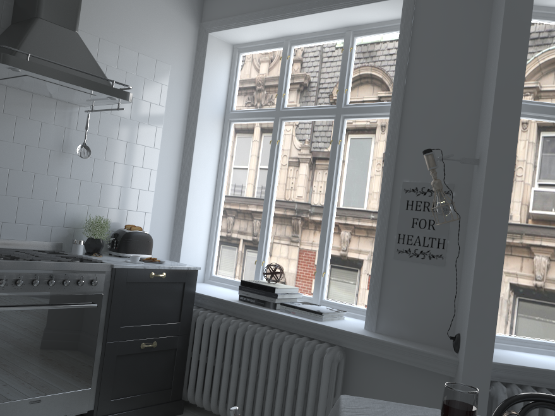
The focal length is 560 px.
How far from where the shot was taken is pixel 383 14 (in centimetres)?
375

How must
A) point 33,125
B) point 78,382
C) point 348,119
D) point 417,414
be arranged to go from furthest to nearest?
point 348,119 > point 33,125 > point 78,382 > point 417,414

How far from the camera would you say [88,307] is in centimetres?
326

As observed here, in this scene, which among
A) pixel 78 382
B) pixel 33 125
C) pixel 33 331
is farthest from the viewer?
pixel 33 125

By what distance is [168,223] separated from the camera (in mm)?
4476

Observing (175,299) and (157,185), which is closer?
(175,299)

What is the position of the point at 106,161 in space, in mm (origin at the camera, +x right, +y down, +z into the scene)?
(-1226, -330, 3983)

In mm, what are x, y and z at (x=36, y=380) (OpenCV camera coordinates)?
(-1324, 952, 3046)

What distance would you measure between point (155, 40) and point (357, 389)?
2885 mm

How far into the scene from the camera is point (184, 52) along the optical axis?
4.47 meters

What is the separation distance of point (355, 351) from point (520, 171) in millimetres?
1459

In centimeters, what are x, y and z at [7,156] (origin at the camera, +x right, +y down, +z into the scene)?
(-168, -32, 343)

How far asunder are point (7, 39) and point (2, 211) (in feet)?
3.38

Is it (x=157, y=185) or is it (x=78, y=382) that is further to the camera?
(x=157, y=185)

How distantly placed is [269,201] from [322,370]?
153cm

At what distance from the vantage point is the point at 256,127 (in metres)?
4.57

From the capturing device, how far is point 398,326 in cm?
324

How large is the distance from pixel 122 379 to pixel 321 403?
126cm

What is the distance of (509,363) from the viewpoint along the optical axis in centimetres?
288

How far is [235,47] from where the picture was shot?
4.75 meters

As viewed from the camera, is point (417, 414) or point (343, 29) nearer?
point (417, 414)

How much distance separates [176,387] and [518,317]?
2257 millimetres

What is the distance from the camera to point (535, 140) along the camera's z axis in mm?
3372
